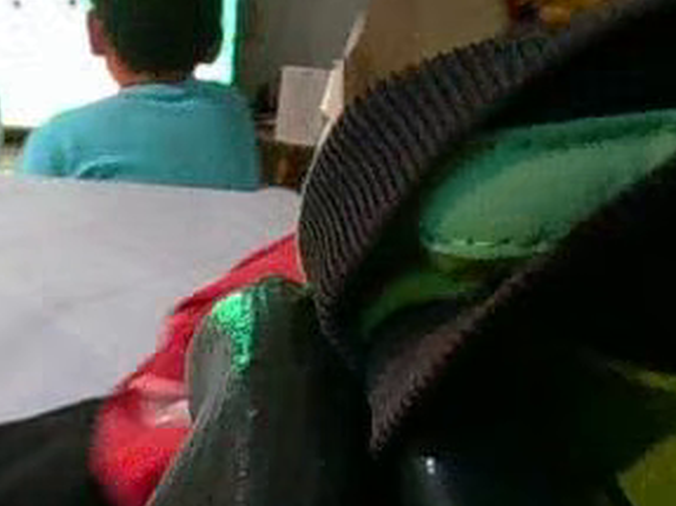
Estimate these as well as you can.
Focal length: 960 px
(1) depth of point 571,424
Solution: I'd say 0.071 metres.
(2) How far away from the viewer does point 57,375 sit?
Solution: 0.474 metres.
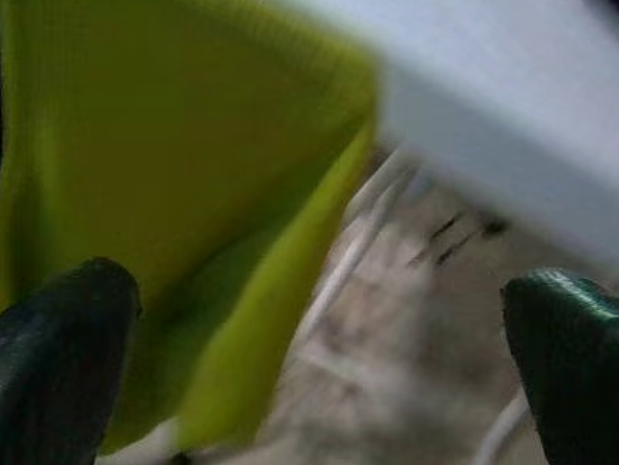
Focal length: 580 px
(3) depth of point 559,423
Solution: I'd say 0.086 metres.
(4) How far away from the viewer does point 20,435 sit?
Solution: 0.059 metres.
